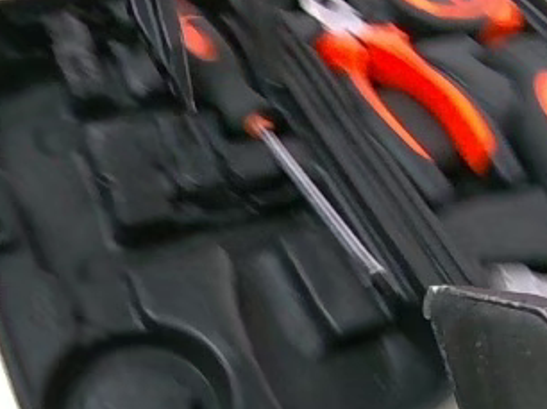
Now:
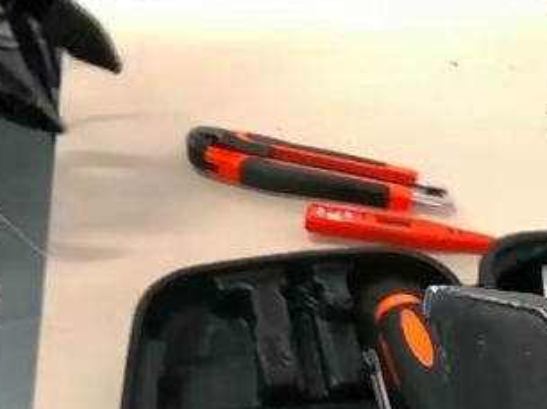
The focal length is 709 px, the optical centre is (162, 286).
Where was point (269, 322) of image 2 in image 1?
[69, 40]
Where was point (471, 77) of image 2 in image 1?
out of view
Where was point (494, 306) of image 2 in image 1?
on the gripper
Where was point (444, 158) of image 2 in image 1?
out of view
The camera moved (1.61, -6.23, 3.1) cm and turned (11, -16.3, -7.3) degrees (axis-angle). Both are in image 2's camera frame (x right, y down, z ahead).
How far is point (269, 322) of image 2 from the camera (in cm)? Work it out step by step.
Match in image 1: (69, 40)
Lens distortion: small
Without the rotation = (69, 40) rotated by (-11, 16.3, 7.3) degrees = (294, 187)
Shift in y = 187 - 322 = -135 px
Pixels from centre = 187 - 286 = -99 px
Depth = (focal length * move down - pixels from centre * move ahead) / shift = (709 * (-6.23) - (-99) * 3.1) / (-135) = (-4417.07 - (-306.9)) / (-135) = -4110.17 / (-135) = 30.4 cm
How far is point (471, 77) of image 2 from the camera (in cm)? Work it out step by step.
Match in image 1: out of view, so can't triangulate
Depth ~ 49.8 cm
